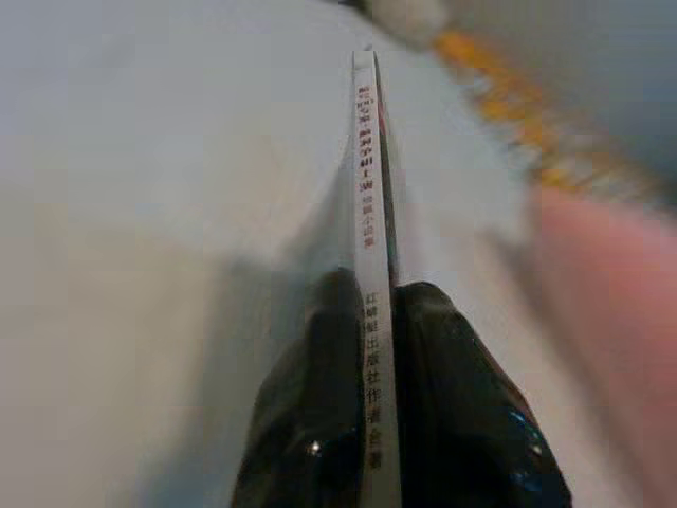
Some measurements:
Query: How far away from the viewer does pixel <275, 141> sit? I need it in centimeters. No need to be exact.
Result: 41 centimeters
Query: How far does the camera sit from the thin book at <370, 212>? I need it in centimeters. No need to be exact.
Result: 10 centimeters
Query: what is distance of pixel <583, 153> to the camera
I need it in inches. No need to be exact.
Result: 36 inches
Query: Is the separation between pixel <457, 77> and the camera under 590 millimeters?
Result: no
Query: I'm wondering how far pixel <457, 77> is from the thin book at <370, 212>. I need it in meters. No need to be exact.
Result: 0.89 meters
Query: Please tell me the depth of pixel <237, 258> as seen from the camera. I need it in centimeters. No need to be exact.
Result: 28 centimeters
